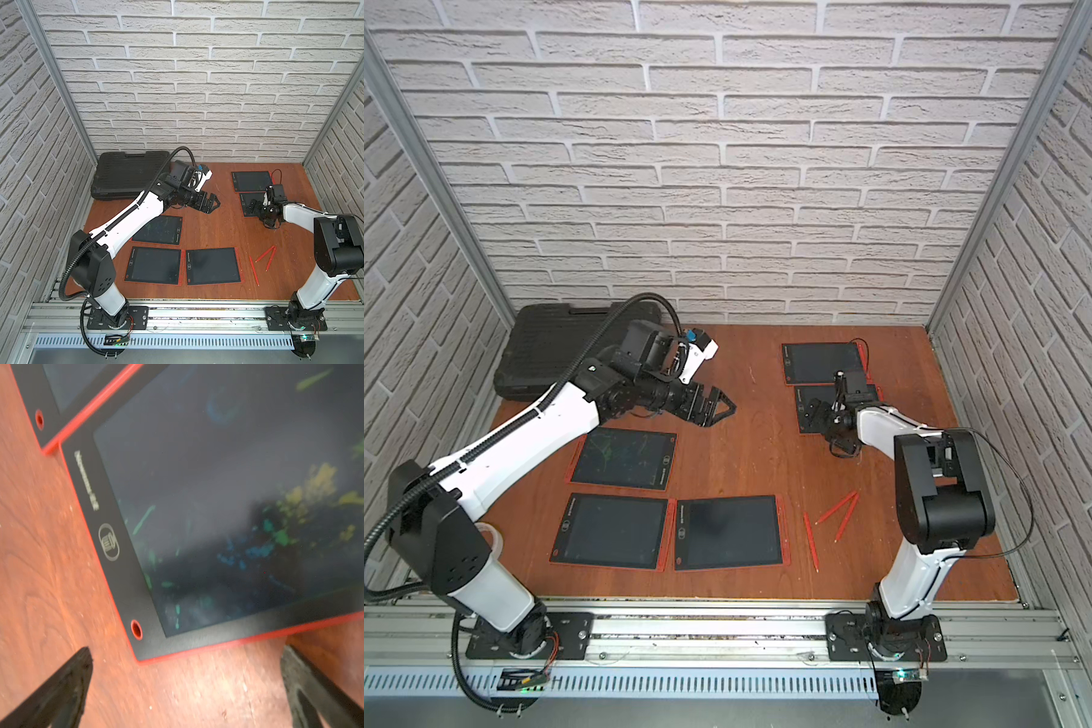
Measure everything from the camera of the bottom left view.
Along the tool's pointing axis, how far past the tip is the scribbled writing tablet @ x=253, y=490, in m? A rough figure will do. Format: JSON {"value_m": 0.03}
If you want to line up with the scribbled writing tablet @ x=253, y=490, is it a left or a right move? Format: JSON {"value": "right"}
